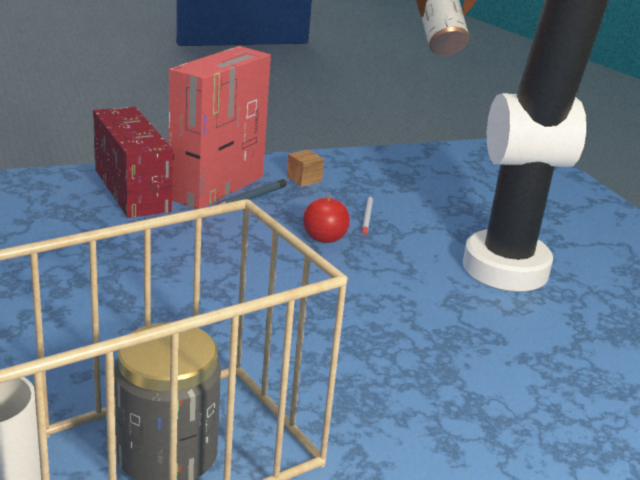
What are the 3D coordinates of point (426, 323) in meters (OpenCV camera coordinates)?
(0.122, 0.096, 1.027)

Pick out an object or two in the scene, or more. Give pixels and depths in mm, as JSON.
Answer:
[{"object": "block", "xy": [305, 167], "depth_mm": 1315}, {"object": "marker", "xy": [257, 192], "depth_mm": 1274}]

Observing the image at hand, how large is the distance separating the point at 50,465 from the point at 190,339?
166 millimetres

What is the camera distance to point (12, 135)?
3197 mm

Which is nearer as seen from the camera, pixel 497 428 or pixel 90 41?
pixel 497 428

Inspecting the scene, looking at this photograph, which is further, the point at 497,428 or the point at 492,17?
the point at 492,17

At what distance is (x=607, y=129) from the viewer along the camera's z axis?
149.92 inches

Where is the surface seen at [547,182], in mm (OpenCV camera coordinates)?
(271, -68, 1069)

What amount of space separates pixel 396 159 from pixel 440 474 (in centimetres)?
72.9

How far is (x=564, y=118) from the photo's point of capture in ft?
3.356

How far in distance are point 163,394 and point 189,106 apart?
0.543m

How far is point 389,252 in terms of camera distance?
1170 millimetres

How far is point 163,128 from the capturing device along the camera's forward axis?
3.380 m

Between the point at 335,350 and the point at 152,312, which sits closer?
the point at 335,350

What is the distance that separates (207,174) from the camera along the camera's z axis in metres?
1.218

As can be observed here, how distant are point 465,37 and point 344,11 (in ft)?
12.856

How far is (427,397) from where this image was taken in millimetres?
905

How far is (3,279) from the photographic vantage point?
103.1cm
